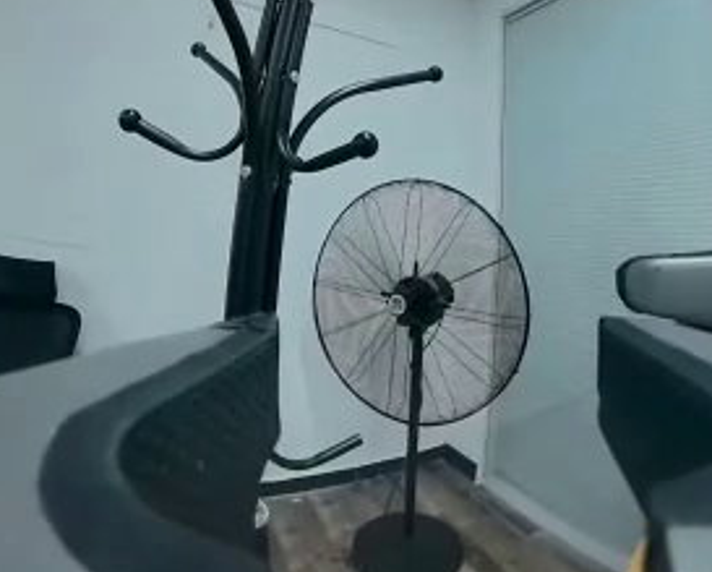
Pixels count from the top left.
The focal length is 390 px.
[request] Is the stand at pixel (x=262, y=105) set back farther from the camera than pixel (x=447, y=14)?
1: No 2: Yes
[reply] 1
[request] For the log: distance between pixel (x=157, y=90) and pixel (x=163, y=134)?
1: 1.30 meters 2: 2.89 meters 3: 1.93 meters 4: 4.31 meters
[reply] 1
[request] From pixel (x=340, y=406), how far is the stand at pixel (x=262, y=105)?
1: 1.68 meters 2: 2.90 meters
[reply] 1
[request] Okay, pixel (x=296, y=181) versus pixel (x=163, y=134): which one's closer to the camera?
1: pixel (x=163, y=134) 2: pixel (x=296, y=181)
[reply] 1
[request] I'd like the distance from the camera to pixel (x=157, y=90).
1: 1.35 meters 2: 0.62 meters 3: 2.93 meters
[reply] 1
